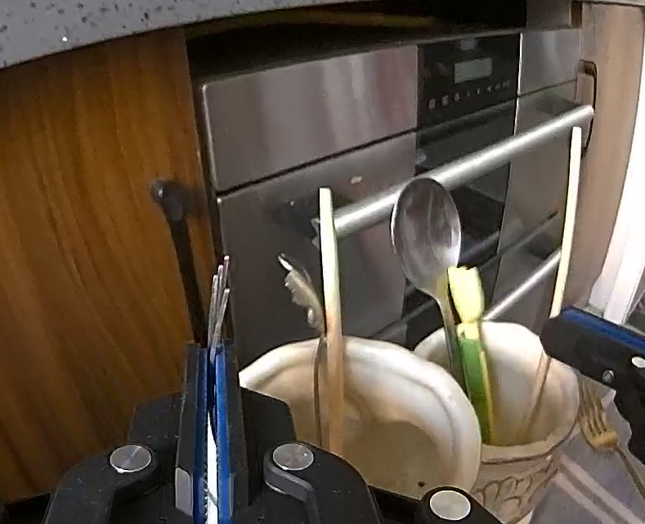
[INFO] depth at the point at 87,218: 262 mm.
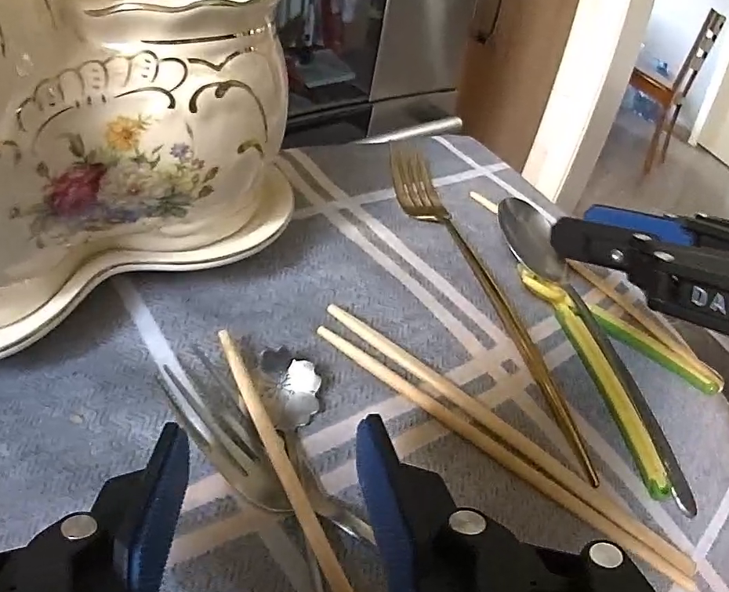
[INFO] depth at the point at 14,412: 129 mm.
